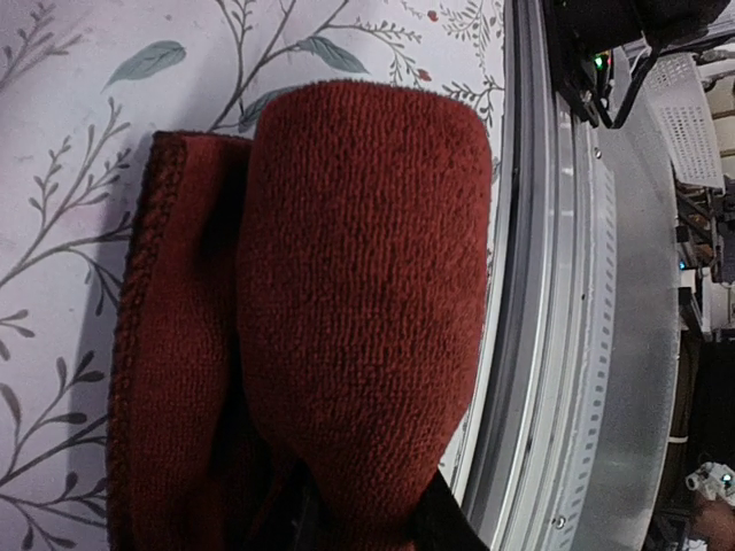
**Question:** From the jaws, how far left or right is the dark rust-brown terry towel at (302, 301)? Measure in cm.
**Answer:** 1.2 cm to the left

